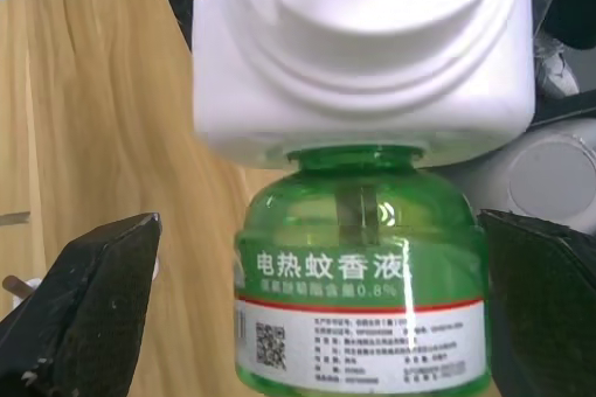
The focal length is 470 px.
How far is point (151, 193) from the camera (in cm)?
31.8
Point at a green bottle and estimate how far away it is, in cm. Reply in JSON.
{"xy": [361, 280], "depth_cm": 6.9}
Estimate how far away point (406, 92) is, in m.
0.06
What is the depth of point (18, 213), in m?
0.31
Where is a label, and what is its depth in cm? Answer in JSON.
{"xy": [333, 321], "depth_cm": 6.9}
